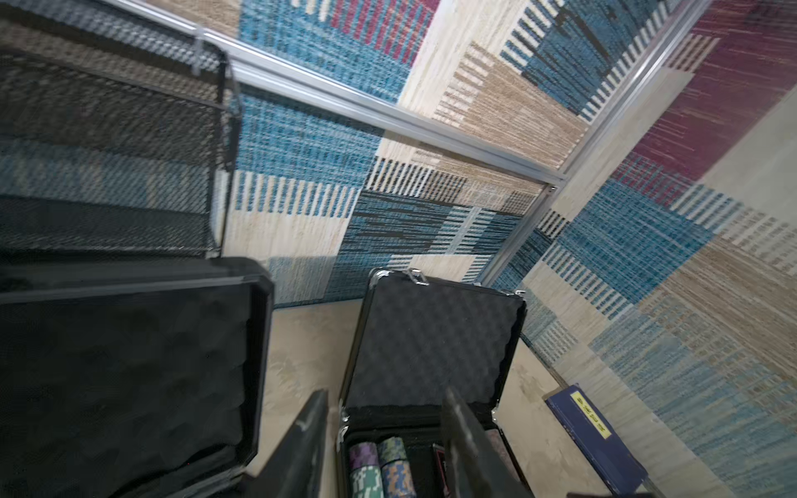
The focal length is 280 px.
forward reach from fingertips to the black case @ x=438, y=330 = 28 cm.
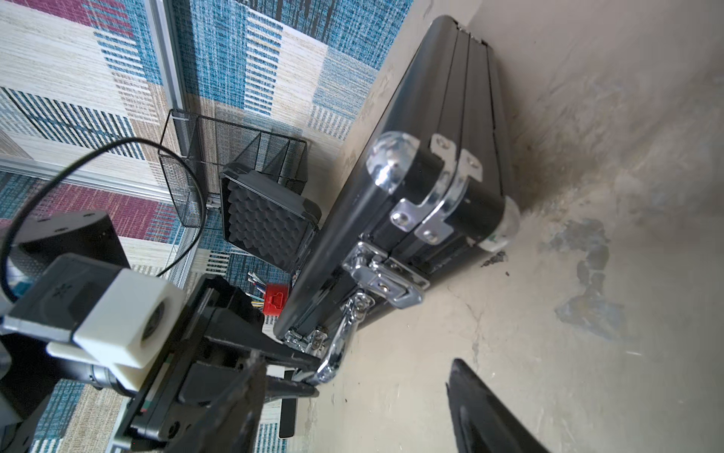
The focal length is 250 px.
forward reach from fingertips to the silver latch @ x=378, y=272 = 5 cm.
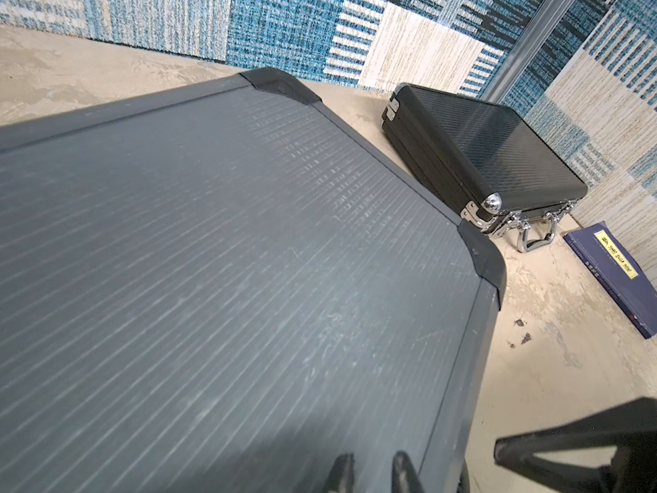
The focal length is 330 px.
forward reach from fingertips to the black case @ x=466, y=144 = 36 cm.
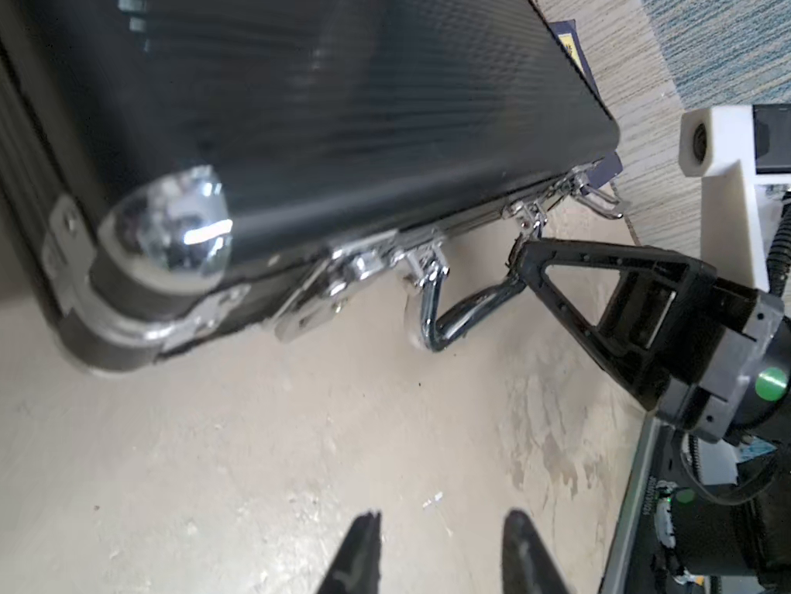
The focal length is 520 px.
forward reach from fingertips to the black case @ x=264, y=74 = 6 cm.
